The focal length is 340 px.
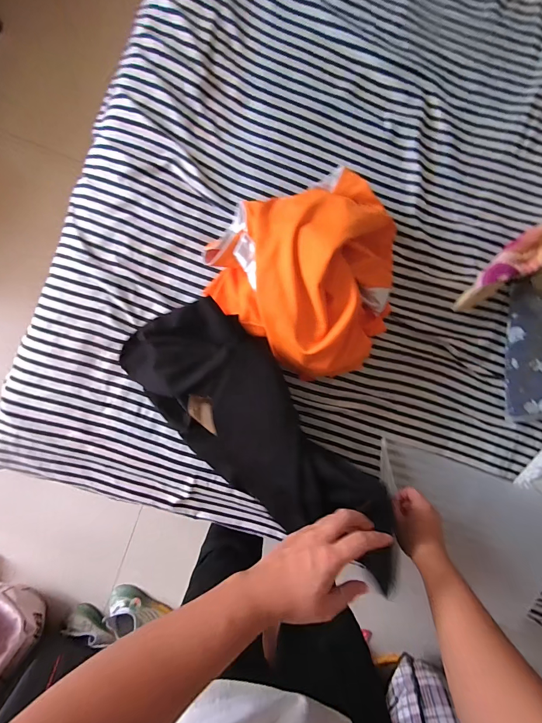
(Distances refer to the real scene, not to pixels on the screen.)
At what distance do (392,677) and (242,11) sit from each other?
5.673ft

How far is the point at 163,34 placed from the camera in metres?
0.58

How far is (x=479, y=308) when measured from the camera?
2.136 ft

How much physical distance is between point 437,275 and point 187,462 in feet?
1.93

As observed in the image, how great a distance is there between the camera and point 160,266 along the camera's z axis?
607 millimetres

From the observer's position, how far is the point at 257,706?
0.40 metres

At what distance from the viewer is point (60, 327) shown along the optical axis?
1.953 ft

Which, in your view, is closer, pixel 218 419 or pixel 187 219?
pixel 218 419

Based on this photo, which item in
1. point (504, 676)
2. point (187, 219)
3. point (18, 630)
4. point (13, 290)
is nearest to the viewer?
point (504, 676)

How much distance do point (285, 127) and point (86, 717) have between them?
804 millimetres

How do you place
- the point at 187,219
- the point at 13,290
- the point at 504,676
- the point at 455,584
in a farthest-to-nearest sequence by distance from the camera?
the point at 13,290
the point at 187,219
the point at 455,584
the point at 504,676

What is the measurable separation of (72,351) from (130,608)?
885 mm

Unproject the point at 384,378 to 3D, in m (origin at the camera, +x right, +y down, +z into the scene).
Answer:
(0.219, 0.032, 0.653)

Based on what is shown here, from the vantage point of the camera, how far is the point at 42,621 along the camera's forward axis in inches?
39.70

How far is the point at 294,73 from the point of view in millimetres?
611

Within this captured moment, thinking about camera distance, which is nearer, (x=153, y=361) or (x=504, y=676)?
(x=504, y=676)

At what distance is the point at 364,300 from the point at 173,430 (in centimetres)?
40.6

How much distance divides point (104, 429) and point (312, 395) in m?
0.38

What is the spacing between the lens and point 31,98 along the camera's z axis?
1079 millimetres

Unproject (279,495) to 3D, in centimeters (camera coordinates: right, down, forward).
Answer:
(1.2, 19.8, 49.7)

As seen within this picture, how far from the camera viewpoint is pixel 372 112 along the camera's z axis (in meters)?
0.63

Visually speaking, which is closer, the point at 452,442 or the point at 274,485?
the point at 274,485

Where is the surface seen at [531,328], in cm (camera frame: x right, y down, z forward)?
(49.3, -6.2, 63.7)
